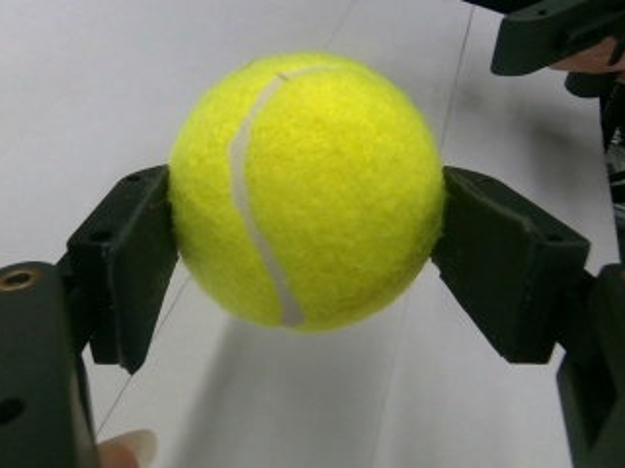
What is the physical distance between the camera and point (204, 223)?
0.075 meters

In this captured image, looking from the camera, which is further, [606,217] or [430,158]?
[606,217]

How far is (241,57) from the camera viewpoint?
27.0 centimetres

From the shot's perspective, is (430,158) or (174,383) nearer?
(430,158)

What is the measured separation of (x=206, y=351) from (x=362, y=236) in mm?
111

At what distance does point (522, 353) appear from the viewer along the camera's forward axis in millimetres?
77

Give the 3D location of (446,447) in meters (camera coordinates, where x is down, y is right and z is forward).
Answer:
(0.081, 0.050, 0.165)

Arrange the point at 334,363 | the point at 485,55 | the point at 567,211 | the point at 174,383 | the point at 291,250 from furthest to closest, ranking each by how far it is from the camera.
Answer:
the point at 485,55
the point at 567,211
the point at 334,363
the point at 174,383
the point at 291,250

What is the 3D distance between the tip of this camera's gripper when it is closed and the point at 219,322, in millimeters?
81

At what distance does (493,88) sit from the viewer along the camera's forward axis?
317mm

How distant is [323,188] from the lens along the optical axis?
0.228ft

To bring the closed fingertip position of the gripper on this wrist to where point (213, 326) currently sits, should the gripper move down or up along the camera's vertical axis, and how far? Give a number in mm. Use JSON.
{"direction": "down", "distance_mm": 42}

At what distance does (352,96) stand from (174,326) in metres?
0.124

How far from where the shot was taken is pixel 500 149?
0.911ft

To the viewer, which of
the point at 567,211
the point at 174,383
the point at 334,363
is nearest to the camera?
the point at 174,383

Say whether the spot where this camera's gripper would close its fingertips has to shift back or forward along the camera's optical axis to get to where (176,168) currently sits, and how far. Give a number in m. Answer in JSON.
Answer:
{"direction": "back", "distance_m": 0.028}

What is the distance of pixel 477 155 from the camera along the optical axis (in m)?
0.269

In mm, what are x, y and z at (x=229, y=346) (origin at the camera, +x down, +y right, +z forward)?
(44, -33, 165)

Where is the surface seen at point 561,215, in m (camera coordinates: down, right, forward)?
(-0.011, 0.142, 0.254)

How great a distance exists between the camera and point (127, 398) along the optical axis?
14.5cm

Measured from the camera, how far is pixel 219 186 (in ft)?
0.234

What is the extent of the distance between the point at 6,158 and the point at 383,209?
7.65 inches

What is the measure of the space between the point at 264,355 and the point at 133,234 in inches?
4.29

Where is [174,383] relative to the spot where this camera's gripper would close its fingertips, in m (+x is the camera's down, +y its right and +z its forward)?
(0.060, -0.046, 0.044)

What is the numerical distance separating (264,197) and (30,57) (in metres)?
0.239

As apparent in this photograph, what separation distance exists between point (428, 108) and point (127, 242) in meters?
0.257

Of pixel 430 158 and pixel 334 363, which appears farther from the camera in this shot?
pixel 334 363
